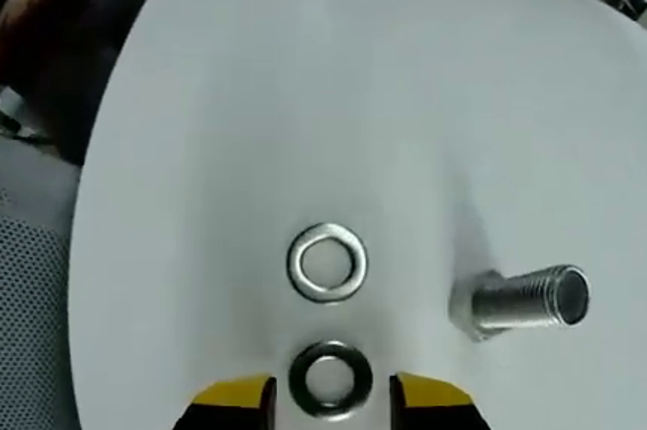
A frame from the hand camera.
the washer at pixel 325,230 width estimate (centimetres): 3.5
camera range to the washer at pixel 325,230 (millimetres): 145
